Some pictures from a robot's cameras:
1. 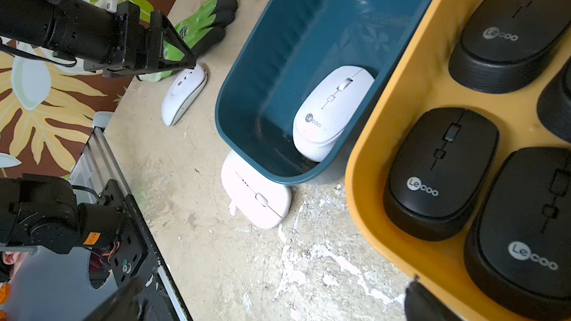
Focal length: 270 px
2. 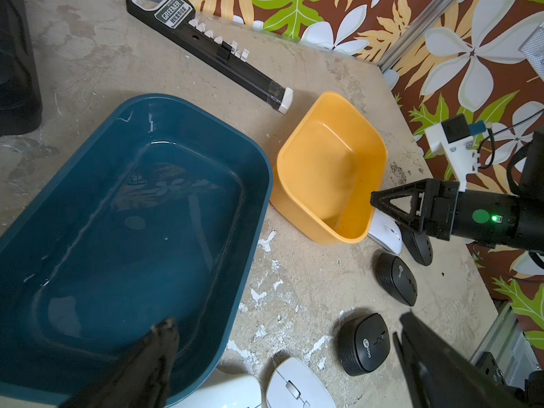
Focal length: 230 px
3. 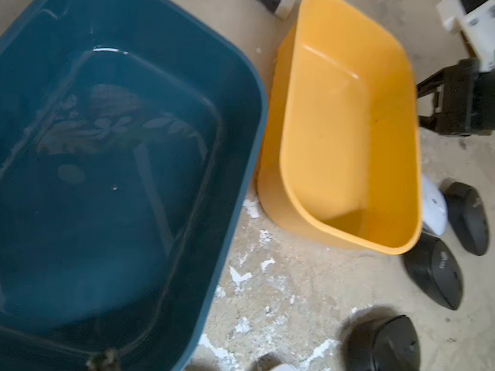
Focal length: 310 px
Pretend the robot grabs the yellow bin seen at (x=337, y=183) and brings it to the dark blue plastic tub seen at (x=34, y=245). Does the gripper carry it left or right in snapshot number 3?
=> Left
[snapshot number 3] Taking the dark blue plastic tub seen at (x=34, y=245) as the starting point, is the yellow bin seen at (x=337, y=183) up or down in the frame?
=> Up
